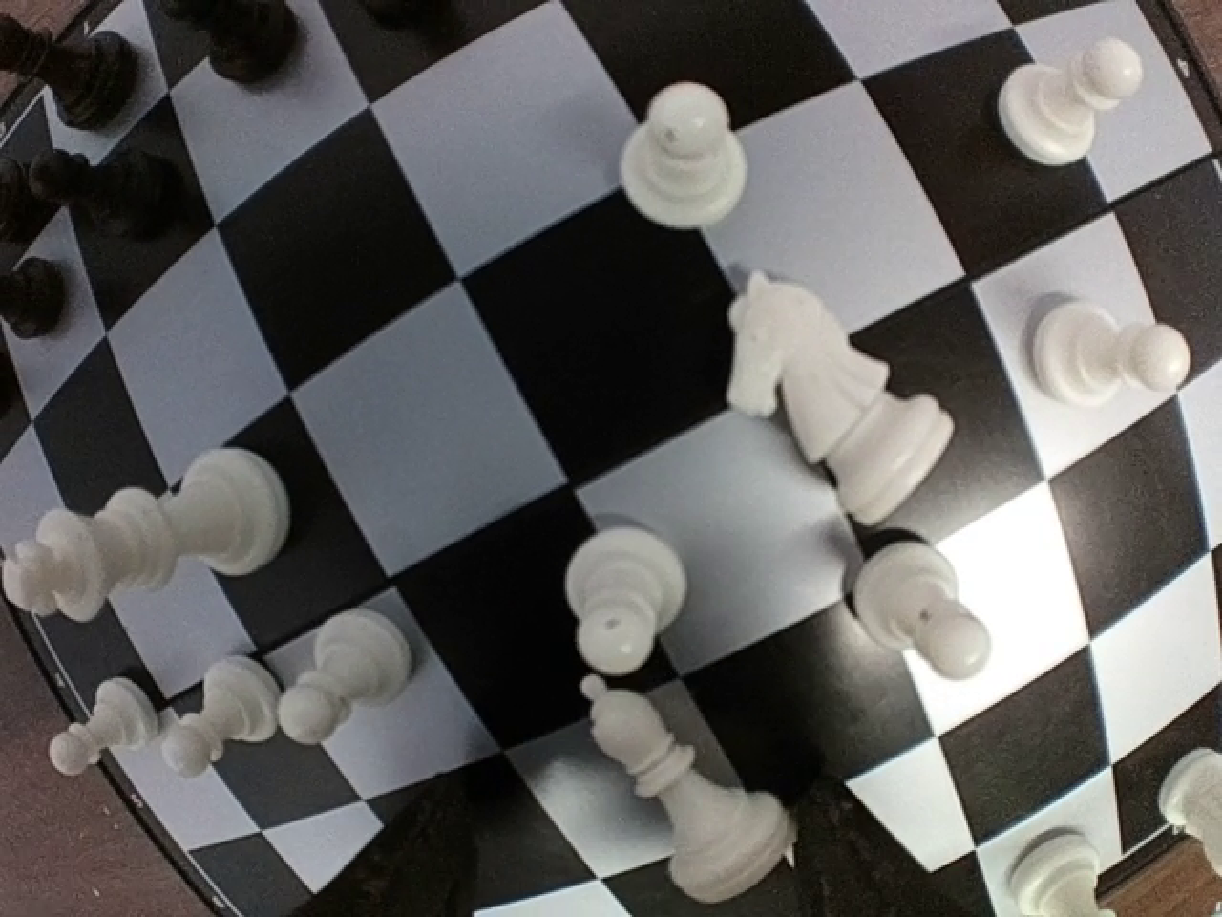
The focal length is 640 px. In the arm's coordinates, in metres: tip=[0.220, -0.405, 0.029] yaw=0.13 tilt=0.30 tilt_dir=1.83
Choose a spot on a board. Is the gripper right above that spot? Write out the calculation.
Board: at (409, 297)
Where the gripper would land: (636, 801)
Gap right in the image ≈ -0.032 m
Gap up in the image ≈ 0.079 m
Image right, in the arm's axes = (cos(yaw), sin(yaw)) = (cos(0.13), sin(0.13)) = (0.992, 0.130)
Image up, in the arm's axes = (-sin(yaw), cos(yaw)) = (-0.130, 0.992)
Move = gap right × image right + gap up × image up = -0.032 × (0.992, 0.130) + 0.079 × (-0.130, 0.992) = (-0.042, 0.074) m
Target = tip + move = (0.220, -0.405) + (-0.042, 0.074) = (0.178, -0.331) m
Distance to move = √((-0.042)² + 0.074²) = 0.085 m
Lined up (within 0.02 m)? 0.085 ≥ 0.02, so no
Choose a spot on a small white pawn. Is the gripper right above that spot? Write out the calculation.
Small white pawn: at (625, 581)
Where the gripper would land: (636, 801)
Gap right in the image ≈ -0.001 m
Gap up in the image ≈ 0.041 m
Image right, in the arm's axes = (cos(yaw), sin(yaw)) = (cos(0.13), sin(0.13)) = (0.992, 0.130)
Image up, in the arm's axes = (-sin(yaw), cos(yaw)) = (-0.130, 0.992)
Move = gap right × image right + gap up × image up = -0.001 × (0.992, 0.130) + 0.041 × (-0.130, 0.992) = (-0.006, 0.041) m
Target = tip + move = (0.220, -0.405) + (-0.006, 0.041) = (0.214, -0.364) m
Distance to move = √((-0.006)² + 0.041²) = 0.041 m
Lined up (within 0.02 m)? 0.041 ≥ 0.02, so no
